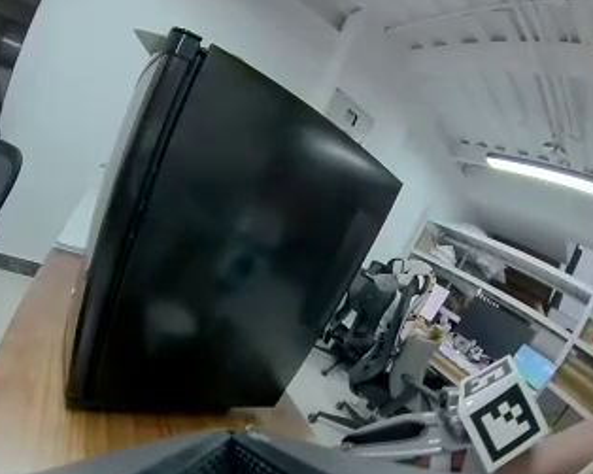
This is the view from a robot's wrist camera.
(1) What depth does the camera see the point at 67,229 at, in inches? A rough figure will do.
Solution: The camera is separated from the point at 67,229 by 31 in.
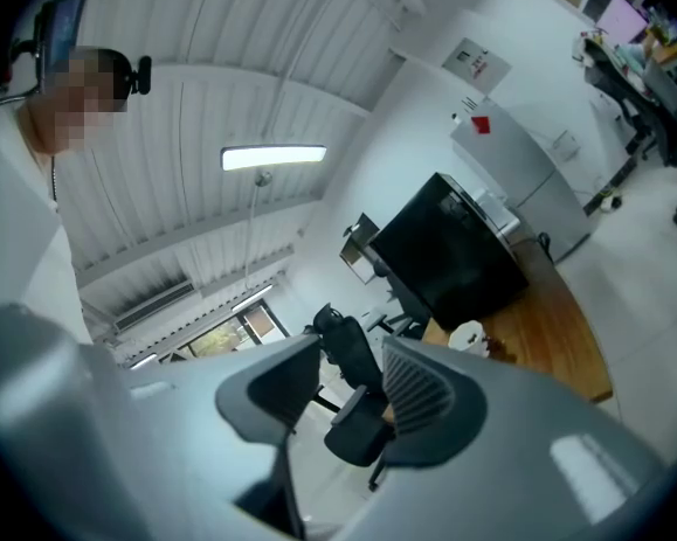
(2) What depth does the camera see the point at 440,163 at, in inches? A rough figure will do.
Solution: The camera is separated from the point at 440,163 by 63 in.
